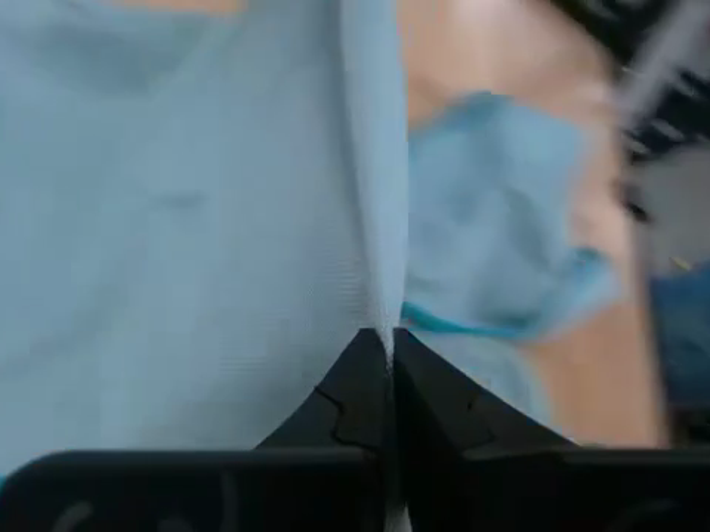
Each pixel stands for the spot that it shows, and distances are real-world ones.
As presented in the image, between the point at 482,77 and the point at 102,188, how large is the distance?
306 mm

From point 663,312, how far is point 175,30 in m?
0.444

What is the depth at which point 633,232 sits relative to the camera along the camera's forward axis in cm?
45.8

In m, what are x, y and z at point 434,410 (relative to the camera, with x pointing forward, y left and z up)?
(0.069, -0.011, -0.021)

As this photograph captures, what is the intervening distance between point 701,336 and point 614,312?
0.269 feet

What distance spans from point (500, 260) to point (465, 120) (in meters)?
0.101

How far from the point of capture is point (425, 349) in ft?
0.306

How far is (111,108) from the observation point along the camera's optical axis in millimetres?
205

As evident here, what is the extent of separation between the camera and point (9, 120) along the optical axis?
0.182 m

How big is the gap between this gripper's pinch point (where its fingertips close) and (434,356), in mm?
22

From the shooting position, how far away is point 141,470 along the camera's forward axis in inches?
1.35

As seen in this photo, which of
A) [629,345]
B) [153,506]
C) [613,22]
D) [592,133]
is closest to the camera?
[153,506]

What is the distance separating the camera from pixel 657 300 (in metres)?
0.439

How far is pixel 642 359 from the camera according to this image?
40.3cm

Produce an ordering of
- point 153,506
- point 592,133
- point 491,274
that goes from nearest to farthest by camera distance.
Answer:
point 153,506
point 491,274
point 592,133

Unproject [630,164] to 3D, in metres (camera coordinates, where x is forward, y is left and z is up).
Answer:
(0.493, -0.280, 0.103)

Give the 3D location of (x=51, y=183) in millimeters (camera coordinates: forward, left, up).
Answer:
(183, 119, 32)

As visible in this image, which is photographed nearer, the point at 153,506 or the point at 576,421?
the point at 153,506

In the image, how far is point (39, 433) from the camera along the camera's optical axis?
0.159 metres

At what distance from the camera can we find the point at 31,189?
0.588ft

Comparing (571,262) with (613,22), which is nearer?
(571,262)

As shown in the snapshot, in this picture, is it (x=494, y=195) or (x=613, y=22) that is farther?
(x=613, y=22)

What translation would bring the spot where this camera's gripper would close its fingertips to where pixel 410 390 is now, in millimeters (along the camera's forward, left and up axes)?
(-30, -2, -1)

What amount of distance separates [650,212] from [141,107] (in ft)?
1.556

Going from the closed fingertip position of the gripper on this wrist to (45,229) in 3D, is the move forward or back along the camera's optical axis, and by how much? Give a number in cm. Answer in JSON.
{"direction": "forward", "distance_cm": 6.7}

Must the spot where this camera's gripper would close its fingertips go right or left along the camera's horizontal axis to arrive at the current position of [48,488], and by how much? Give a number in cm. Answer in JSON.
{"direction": "left", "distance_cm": 3.0}
